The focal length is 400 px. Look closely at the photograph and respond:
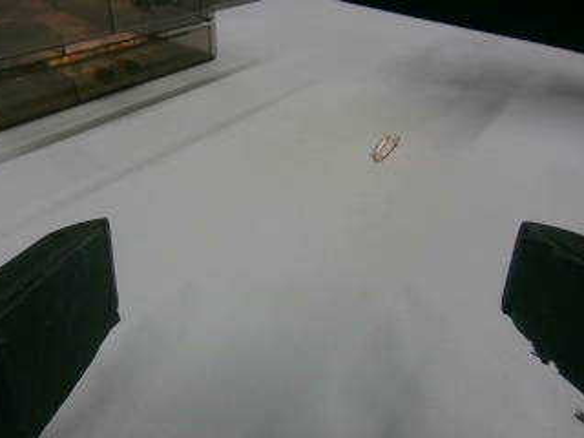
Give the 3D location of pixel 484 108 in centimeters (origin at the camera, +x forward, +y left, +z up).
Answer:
(35.8, -17.0, 9.8)

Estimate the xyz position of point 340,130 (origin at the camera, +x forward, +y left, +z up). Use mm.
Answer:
(308, -37, 68)

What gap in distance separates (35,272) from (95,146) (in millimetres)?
227

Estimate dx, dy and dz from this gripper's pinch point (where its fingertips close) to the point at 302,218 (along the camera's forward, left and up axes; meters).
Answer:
(0.111, -0.002, 0.008)

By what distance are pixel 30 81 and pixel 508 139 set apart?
35.9cm

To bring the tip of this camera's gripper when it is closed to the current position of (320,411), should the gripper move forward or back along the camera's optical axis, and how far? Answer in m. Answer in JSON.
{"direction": "forward", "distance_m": 0.030}

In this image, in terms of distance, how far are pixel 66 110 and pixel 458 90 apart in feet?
1.141

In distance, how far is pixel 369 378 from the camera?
0.155 m

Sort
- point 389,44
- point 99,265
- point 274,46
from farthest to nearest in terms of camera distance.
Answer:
point 389,44, point 274,46, point 99,265

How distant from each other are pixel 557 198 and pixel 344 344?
0.188 metres

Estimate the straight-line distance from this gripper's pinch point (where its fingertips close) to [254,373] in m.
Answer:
0.068

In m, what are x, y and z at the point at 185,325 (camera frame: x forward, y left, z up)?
(0.166, 0.045, -0.045)

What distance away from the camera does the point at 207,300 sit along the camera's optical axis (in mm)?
176

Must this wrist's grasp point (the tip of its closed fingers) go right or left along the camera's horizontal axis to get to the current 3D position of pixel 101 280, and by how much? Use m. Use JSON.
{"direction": "left", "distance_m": 0.043}

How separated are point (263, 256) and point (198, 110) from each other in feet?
0.554

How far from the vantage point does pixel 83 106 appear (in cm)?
30.7

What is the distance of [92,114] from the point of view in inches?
11.79

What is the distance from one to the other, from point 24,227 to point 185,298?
0.333 ft

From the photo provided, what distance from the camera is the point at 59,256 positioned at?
2.78 inches

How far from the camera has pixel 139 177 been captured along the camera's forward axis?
0.241 meters

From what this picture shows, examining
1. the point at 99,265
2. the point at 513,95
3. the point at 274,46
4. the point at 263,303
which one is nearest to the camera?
the point at 99,265

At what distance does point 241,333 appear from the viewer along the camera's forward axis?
6.52 inches

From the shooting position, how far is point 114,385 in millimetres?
143

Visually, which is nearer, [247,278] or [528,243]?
[528,243]

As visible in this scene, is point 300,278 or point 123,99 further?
point 123,99

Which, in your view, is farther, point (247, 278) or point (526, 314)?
point (247, 278)

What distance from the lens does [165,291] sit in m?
0.178
